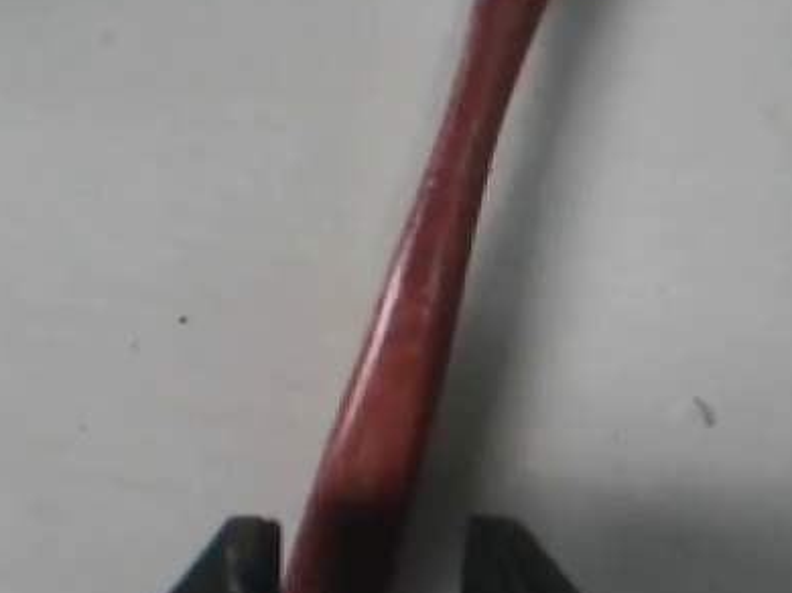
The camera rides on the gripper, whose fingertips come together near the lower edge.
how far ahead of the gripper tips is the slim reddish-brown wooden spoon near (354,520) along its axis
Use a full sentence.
The gripper's remaining advance to be level with the slim reddish-brown wooden spoon near (354,520) is 0.7 in.

